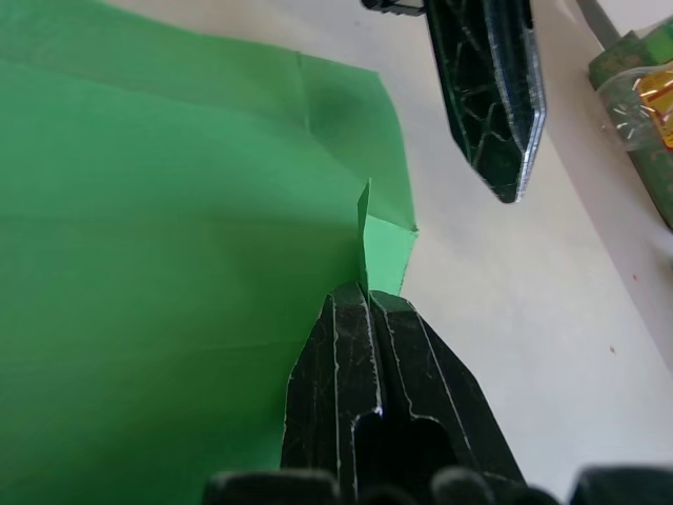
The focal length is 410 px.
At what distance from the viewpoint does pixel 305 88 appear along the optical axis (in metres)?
0.158

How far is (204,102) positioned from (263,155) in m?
0.024

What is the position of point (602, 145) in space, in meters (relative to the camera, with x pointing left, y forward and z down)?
(-0.197, 0.302, -0.077)

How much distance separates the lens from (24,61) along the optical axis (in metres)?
0.102

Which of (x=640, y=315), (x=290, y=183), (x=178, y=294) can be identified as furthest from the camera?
(x=640, y=315)

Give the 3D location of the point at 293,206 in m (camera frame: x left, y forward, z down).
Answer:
(0.013, 0.124, -0.013)

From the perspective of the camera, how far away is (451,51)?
0.114 meters

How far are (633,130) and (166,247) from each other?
344 mm

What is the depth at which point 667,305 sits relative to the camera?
224 millimetres

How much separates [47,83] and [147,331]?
0.070 m

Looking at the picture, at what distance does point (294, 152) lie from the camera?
0.138 m

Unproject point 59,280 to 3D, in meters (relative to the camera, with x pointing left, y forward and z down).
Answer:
(0.057, 0.083, 0.006)

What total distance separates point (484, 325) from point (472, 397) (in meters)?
0.085

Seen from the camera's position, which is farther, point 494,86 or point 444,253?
point 444,253

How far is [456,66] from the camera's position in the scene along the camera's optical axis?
11.6cm

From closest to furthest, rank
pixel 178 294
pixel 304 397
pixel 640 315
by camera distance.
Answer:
pixel 304 397 < pixel 178 294 < pixel 640 315

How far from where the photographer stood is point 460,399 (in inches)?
2.42

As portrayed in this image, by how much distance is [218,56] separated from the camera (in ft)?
0.461

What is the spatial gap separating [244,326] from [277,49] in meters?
0.116

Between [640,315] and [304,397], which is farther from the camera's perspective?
[640,315]

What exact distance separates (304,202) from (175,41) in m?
0.068

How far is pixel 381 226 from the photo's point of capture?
0.136 m

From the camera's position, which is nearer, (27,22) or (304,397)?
(304,397)
